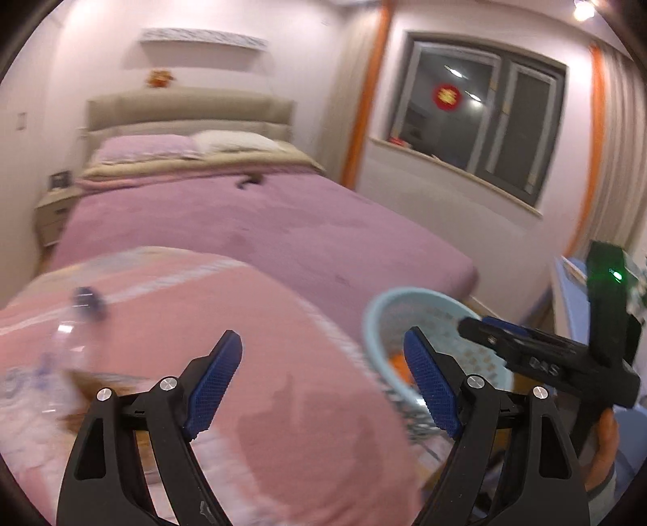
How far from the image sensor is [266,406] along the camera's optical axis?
7.19 inches

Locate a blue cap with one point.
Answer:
(83, 307)

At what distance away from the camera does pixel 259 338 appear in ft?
0.786

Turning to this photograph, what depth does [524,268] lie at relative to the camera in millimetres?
1354

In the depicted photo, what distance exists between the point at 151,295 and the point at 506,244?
1937 millimetres

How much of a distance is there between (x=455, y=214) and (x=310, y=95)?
6.186 feet

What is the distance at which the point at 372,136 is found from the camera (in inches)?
82.06

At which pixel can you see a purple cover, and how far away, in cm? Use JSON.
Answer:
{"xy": [263, 226], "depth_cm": 88.6}

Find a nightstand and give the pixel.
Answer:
(53, 210)

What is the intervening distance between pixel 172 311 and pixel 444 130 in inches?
86.26

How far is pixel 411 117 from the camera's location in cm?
184.2

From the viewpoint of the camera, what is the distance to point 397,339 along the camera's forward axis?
46.5 cm

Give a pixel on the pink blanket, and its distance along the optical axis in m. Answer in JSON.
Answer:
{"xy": [243, 323], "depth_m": 0.249}

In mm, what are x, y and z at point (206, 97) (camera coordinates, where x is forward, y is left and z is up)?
(1470, 936, 1352)

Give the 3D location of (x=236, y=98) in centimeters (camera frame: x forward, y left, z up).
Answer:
(163.7, 73.6, 141.4)

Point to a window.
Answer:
(485, 125)

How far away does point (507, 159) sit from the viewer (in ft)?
4.378

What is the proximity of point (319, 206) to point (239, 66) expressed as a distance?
1694 mm

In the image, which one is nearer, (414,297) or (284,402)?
(284,402)

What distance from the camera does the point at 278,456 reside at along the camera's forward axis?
0.148 meters

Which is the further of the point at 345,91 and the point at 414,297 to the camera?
the point at 345,91

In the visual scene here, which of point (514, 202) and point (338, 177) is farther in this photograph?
point (338, 177)
